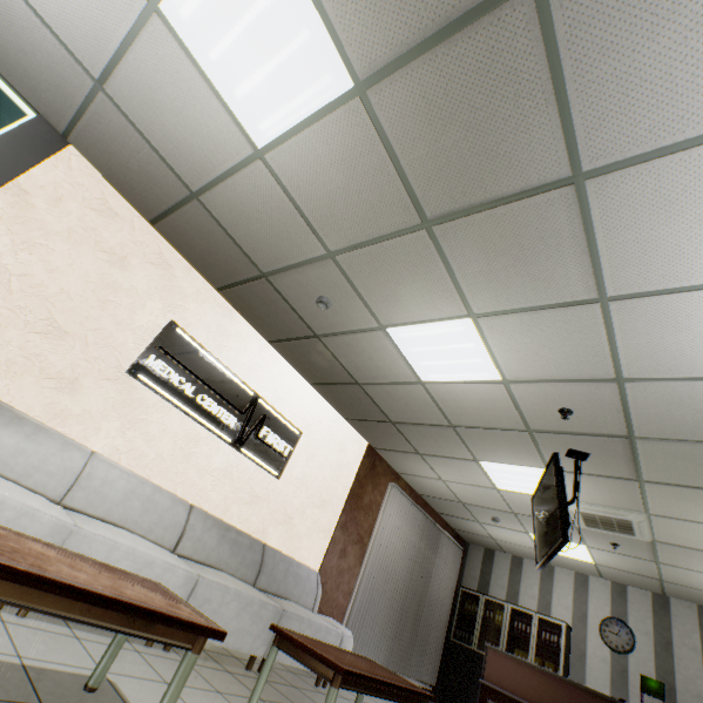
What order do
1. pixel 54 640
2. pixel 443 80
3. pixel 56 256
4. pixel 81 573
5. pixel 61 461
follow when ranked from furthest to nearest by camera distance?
pixel 56 256 > pixel 61 461 > pixel 54 640 > pixel 443 80 > pixel 81 573

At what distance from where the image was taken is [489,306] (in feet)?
10.6

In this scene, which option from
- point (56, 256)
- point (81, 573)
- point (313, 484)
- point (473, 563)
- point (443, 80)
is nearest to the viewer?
point (81, 573)

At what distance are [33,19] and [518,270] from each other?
403cm

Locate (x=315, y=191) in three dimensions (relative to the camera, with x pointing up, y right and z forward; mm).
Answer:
(1278, -287, 2994)

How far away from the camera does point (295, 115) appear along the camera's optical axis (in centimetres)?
256

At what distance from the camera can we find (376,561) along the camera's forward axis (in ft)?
22.0

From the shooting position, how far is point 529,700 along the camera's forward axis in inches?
193

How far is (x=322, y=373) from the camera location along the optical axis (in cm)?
542

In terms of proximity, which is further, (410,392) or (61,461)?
(410,392)

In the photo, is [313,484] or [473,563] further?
[473,563]

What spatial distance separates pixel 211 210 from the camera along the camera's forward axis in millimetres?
3628

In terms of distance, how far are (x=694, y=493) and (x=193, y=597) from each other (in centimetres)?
541

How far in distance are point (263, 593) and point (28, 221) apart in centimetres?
457

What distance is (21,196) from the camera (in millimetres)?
3379

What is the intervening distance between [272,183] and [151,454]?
3.07 m

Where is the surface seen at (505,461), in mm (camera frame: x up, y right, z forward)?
(-1585, 2222, 5395)

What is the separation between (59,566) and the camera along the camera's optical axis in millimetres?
1648

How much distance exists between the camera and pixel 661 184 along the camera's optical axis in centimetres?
206

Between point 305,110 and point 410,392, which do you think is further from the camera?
point 410,392

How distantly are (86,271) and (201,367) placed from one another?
149 centimetres

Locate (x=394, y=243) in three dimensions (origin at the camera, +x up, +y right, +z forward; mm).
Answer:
(895, 362, 3091)

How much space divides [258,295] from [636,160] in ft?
11.9
